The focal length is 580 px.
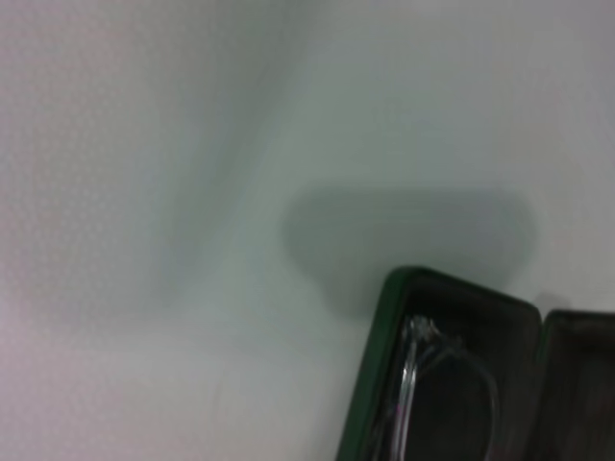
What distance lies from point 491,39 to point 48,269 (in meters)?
0.202

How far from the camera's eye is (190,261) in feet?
0.690

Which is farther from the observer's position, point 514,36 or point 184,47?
point 514,36

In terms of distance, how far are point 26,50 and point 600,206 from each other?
9.80 inches

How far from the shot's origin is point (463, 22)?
0.828 feet

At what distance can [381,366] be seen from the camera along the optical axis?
0.702 feet

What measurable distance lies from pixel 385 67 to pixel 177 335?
13.4 centimetres

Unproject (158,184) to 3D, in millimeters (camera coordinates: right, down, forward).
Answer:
(-55, -17, 207)

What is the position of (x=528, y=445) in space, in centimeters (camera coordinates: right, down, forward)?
(8.0, 8.0, 21.9)

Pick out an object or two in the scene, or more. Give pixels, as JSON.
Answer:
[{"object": "clear glasses", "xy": [432, 385]}]

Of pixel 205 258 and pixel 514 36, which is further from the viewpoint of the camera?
pixel 514 36

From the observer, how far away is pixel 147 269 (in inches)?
8.08

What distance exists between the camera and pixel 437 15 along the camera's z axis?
0.248 meters

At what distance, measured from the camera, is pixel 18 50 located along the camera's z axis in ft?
0.636

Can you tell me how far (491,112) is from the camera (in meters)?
0.256

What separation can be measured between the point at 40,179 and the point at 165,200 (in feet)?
0.133

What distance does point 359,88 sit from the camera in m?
0.235
